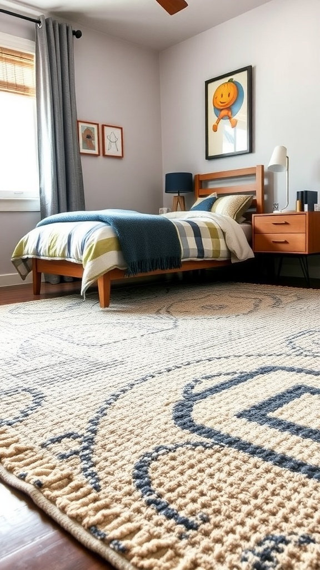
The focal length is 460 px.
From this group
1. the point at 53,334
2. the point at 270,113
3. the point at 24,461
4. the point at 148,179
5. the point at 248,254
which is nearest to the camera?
the point at 24,461

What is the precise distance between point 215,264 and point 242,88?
1992mm

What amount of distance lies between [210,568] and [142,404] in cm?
57

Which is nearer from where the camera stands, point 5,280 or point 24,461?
point 24,461

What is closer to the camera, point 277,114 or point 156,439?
point 156,439

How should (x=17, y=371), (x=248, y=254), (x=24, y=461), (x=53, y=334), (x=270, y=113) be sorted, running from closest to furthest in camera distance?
1. (x=24, y=461)
2. (x=17, y=371)
3. (x=53, y=334)
4. (x=248, y=254)
5. (x=270, y=113)

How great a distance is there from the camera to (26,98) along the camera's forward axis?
4.15m

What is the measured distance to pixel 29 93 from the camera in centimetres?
416

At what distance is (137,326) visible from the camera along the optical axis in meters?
2.12

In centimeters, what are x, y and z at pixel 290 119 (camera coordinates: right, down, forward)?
(115, -145, 402)

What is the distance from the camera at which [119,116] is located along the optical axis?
4852mm

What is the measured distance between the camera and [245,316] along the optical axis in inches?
89.5

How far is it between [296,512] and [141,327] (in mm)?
1437

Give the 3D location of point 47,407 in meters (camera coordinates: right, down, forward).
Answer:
(-0.28, 0.31, 1.14)

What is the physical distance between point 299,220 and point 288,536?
117 inches

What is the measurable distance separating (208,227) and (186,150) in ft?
6.72

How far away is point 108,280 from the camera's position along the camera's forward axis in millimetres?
2627

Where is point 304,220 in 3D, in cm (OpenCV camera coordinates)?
(106, -48, 335)

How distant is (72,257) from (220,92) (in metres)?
2.71

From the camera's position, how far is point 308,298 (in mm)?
2762

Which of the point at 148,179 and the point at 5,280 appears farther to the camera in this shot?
the point at 148,179

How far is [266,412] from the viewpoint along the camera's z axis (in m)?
1.08

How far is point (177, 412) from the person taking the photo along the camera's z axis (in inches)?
42.8
